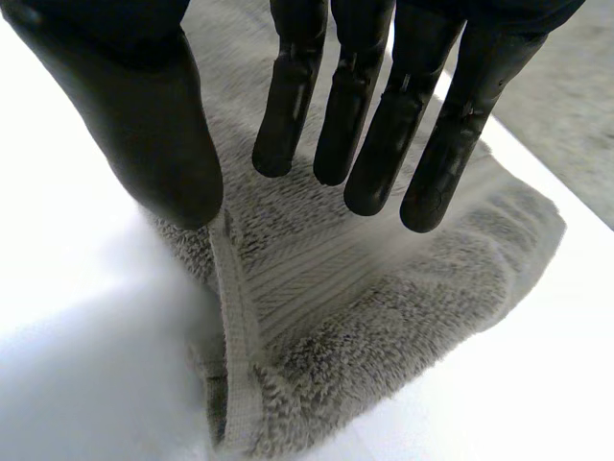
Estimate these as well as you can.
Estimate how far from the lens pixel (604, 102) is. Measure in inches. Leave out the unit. 19.1
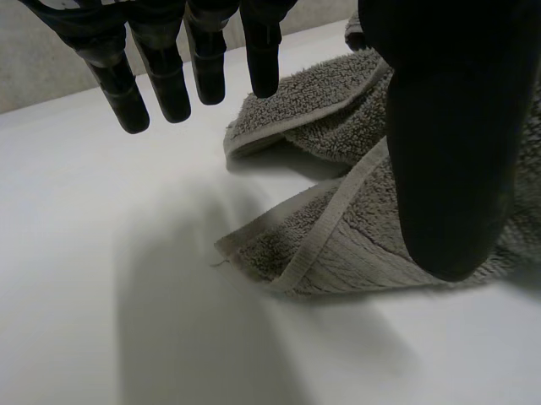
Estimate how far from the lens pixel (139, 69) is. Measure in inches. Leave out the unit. 26.6
